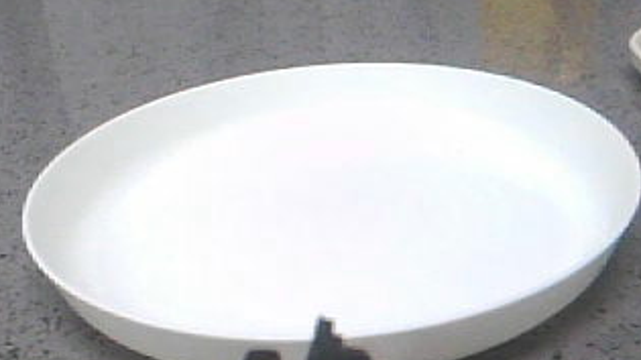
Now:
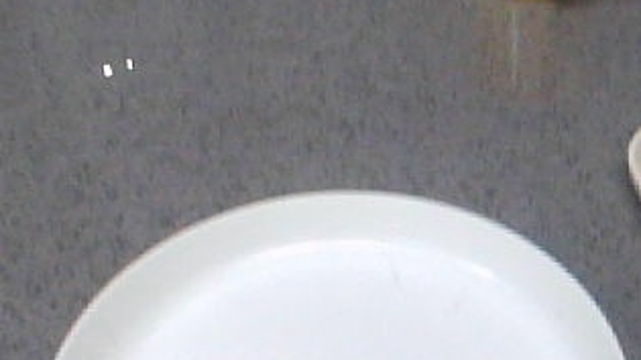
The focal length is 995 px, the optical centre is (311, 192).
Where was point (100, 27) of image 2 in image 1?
[117, 8]
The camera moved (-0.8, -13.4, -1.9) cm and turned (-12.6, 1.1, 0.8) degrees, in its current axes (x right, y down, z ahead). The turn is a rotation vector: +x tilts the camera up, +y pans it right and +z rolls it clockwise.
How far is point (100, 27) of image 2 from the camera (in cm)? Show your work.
Same point in image 1: (117, 8)
Lens distortion: small
With the camera's turn undone = (117, 8) rotated by (12.6, -1.1, -0.8) degrees = (79, -230)
Parallax in y = -230 - 27 = -257 px
Pixels from centre = -230 - 192 = -422 px
Depth = (focal length * move down - pixels from centre * move ahead) / parallax = (995 * (-13.4) - (-422) * (-1.9)) / (-257) = (-13333 - 801.8) / (-257) = -14134.8 / (-257) = 55.0 cm
